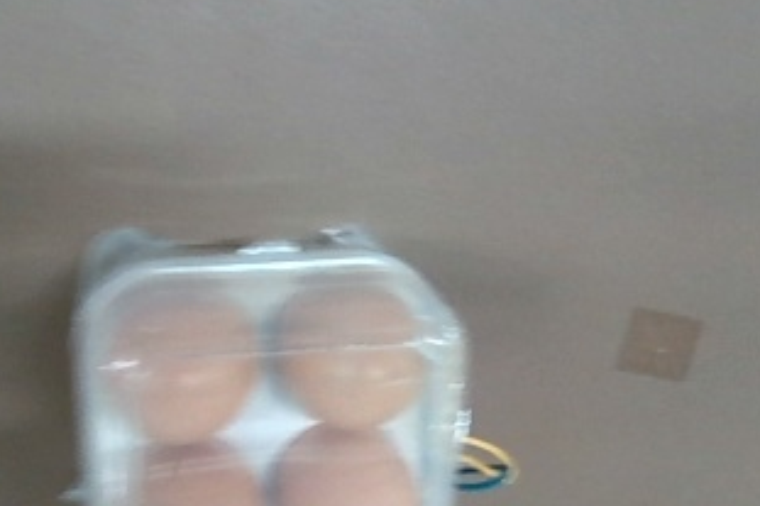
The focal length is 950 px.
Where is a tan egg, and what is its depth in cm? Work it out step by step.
Location: (350, 360)
Edges: (282, 356), (421, 356)
Size in pixels = 421 - 282 = 139 px
Physical size ≈ 3.7 cm
Depth = focal length * physical size / size in pixels = 950 * 3.7 / 139 = 25.3 cm
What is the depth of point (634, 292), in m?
0.33
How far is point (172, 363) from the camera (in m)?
0.24
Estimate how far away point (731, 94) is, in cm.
31.4
